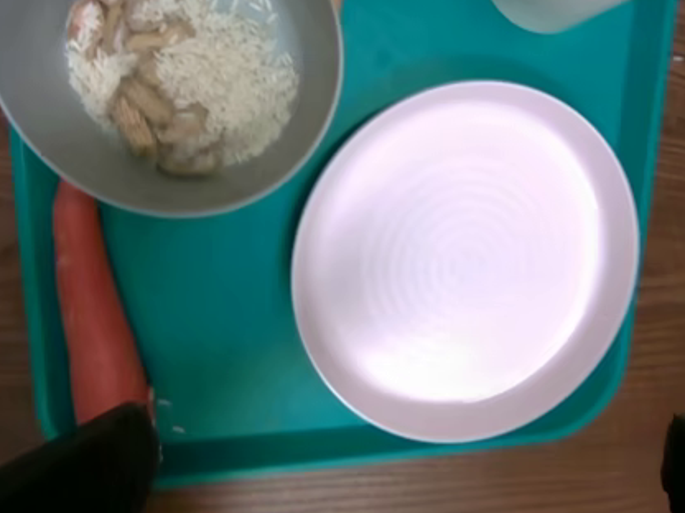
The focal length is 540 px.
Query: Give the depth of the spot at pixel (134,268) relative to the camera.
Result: About 25.8 centimeters from the camera.
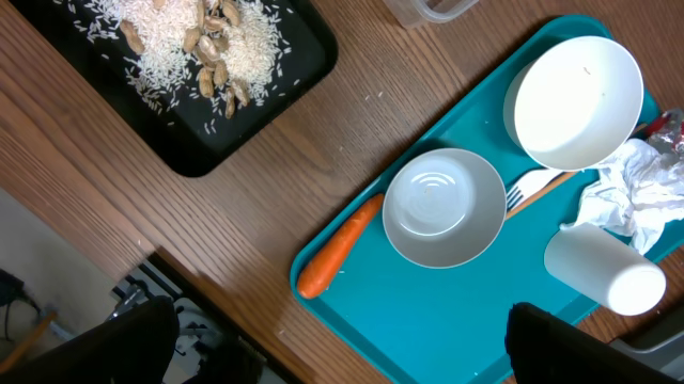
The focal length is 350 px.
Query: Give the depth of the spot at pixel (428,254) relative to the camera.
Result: About 37.0 centimeters from the camera.
